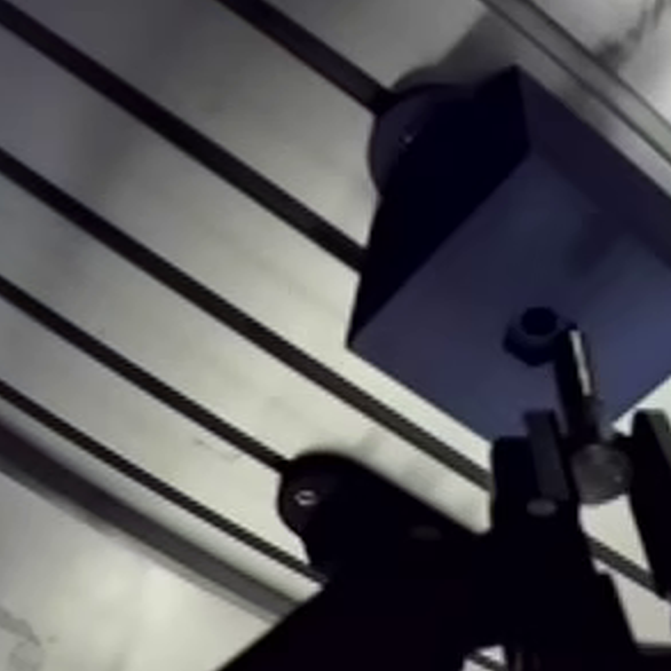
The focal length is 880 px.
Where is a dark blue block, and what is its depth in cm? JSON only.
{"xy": [523, 225], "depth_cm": 21.2}
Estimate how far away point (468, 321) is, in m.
0.23
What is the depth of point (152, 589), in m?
0.40
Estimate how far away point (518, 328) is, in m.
0.23
